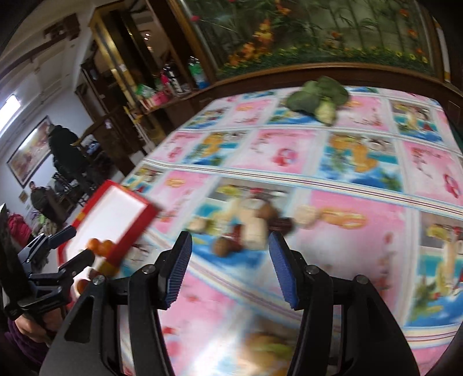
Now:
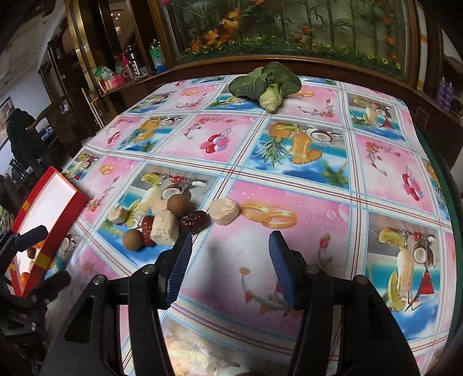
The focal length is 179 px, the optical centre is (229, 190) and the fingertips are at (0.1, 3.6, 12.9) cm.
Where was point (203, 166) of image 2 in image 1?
[279, 178]
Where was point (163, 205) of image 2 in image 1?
[251, 214]
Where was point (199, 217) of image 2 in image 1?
[286, 222]
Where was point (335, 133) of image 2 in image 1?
[385, 141]
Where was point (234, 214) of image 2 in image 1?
[316, 219]
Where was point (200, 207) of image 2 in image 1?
[285, 214]
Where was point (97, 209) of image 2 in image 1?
[172, 220]
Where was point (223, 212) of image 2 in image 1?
[307, 218]
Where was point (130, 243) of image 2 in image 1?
[219, 249]
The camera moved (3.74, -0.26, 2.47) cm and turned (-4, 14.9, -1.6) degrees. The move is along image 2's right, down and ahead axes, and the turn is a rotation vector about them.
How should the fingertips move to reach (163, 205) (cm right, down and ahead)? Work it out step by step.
Same point in image 1: (251, 214)
Lens distortion: too large to triangulate
Estimated depth: about 16.9 cm
Right of the camera: about -6.6 cm
Down from the camera: about 1.5 cm
Offset = (right, down, depth) - fingertips = (-6.6, 1.5, 16.9) - (0.1, 3.6, 12.9) = (-6.7, -2.1, 4.0) cm
If I closed now, would that point be between the fingertips? no
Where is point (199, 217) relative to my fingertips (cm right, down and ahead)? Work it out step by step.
Same point in image 1: (286, 222)
Lens distortion: too large to triangulate
Estimated depth: about 15.3 cm
Right of the camera = (x - centre x) * depth / focal length = (199 - 229) * 15.3 / 179 = -2.6 cm
Down from the camera = (y - centre y) * depth / focal length = (217 - 190) * 15.3 / 179 = 2.3 cm
Offset = (right, down, depth) - fingertips = (-2.6, 2.3, 15.3) - (0.1, 3.6, 12.9) = (-2.7, -1.3, 2.4) cm
If I closed now, would that point be between the fingertips? no
